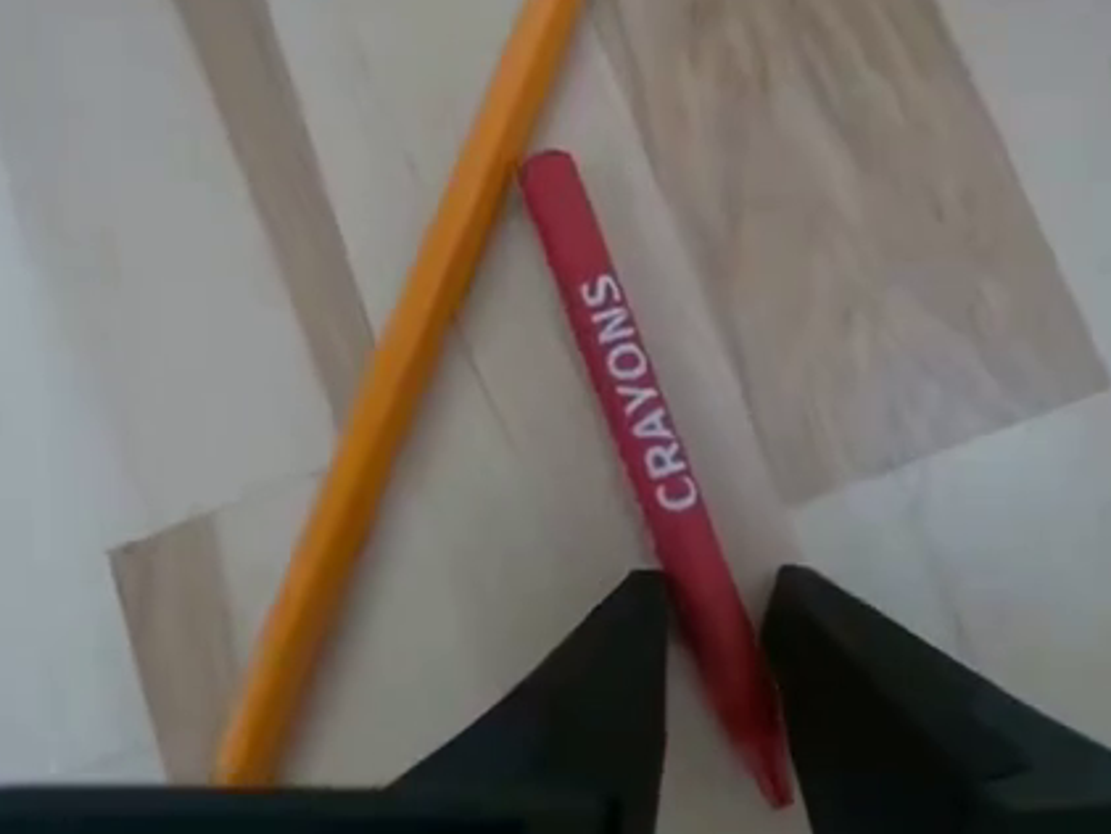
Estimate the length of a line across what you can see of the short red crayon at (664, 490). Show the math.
Physical span ≈ 7.2 cm
Opposite edges: (540, 154), (781, 805)
Span in pixels = √((781 - 540)² + (805 - 154)²) = 694 px
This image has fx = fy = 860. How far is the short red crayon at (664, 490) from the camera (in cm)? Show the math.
Depth = focal length · physical span / span in pixels = 860 · 7.2 / 694 = 8.9 cm
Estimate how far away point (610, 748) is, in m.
0.065
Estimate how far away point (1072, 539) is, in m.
0.094
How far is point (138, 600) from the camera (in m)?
0.089
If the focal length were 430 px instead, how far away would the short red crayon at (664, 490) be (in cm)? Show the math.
Depth = focal length · physical span / span in pixels = 430 · 7.2 / 694 = 4.5 cm
